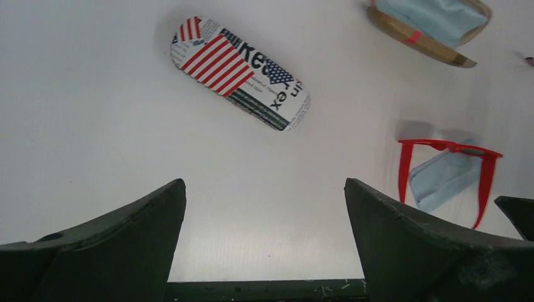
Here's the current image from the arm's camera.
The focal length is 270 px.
Between the flag-print case at (227, 65) and the light blue cloth at (446, 175), which is nearer the lens? Tell me briefly. -> The flag-print case, it seems.
Longest visible extent of the flag-print case at (227, 65)? A rough figure will do. Tell me briefly. -> Roughly 0.15 meters.
will need to grip the flag-print case at (227, 65), how wide is it
A rough figure will do. Tell me briefly. -> Looks like 0.06 meters.
Can you estimate how far the light blue cloth at (446, 175) is from the flag-print case at (227, 65)? A rough figure will do. Tell me briefly. -> Looks like 0.35 meters.
